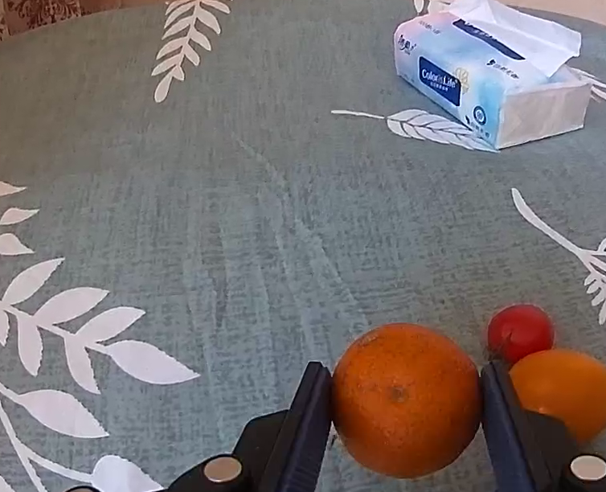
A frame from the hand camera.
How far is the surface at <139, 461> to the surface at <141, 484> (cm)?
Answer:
About 0.9 cm, straight-line.
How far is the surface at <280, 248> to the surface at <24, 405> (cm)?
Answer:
About 13.9 cm, straight-line.
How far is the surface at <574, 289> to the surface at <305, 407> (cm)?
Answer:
About 16.8 cm, straight-line.
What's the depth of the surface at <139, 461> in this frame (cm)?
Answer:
I'd estimate 16.1 cm.
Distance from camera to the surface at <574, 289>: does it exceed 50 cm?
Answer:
No.
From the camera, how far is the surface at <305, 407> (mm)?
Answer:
The depth is 103 mm.
